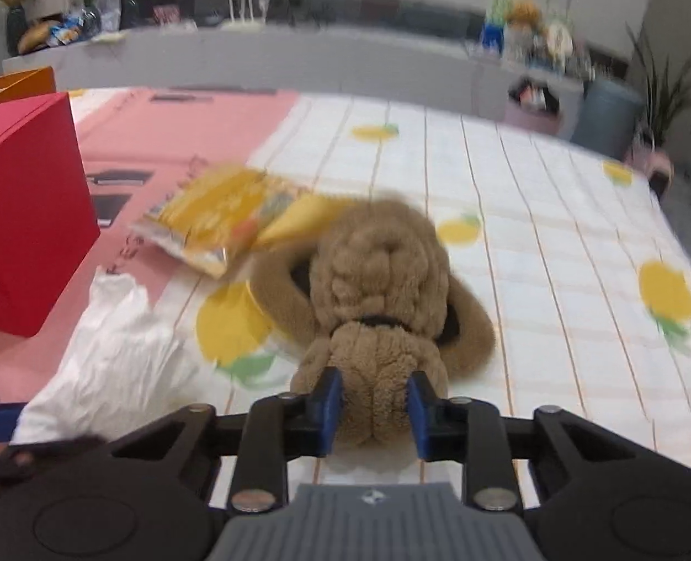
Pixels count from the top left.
Say which is nearer to the lens: the brown plush toy at 376,297 or the surface at 294,185. the brown plush toy at 376,297
Measure the straight-line distance from the surface at 294,185 to the brown plush toy at 376,297. Roughly is fine. ~7 inches
Compared with the surface at 232,30, is the surface at 503,276 farther from the camera? (yes/no) no
